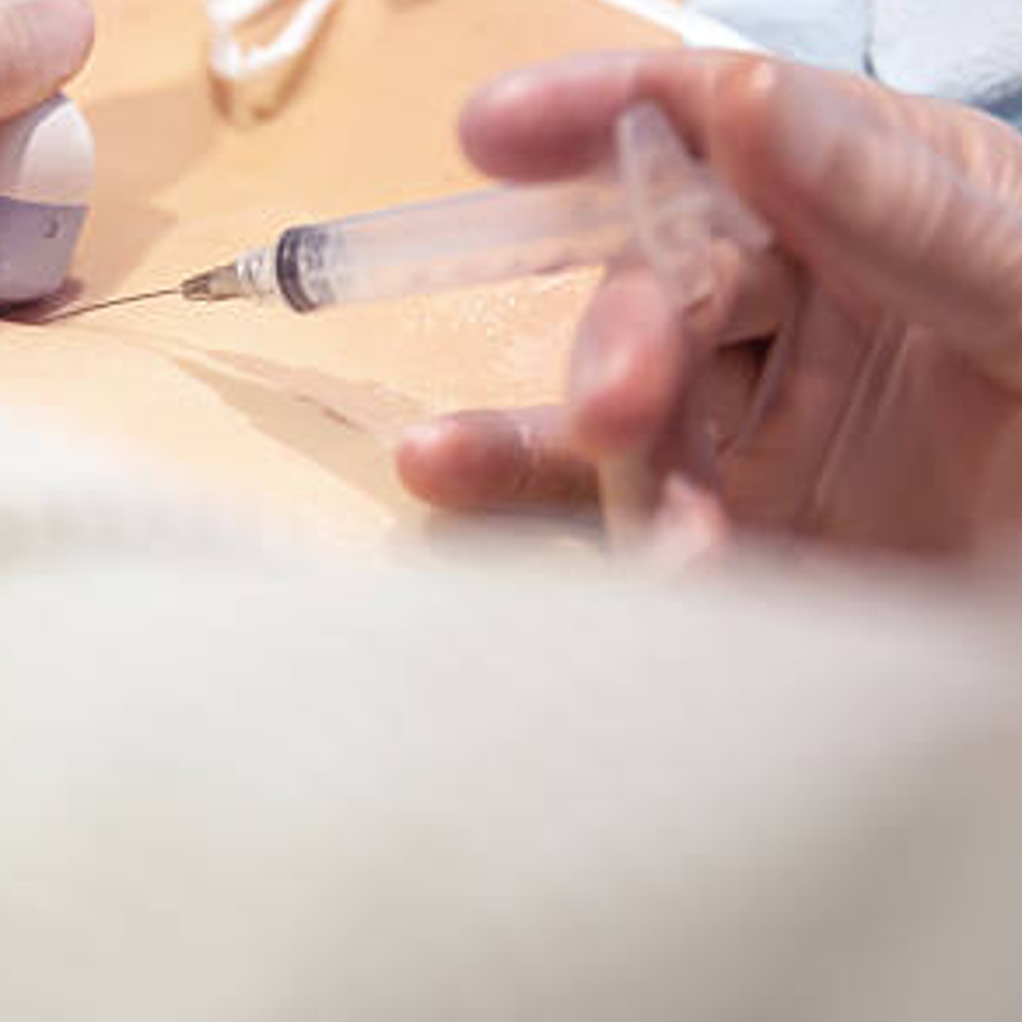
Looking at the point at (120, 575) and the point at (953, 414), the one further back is the point at (953, 414).
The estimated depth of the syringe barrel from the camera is 39 cm.
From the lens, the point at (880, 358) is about 39 cm away.
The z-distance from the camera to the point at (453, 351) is 44 cm.
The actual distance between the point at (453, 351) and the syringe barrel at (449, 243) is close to 6 cm.
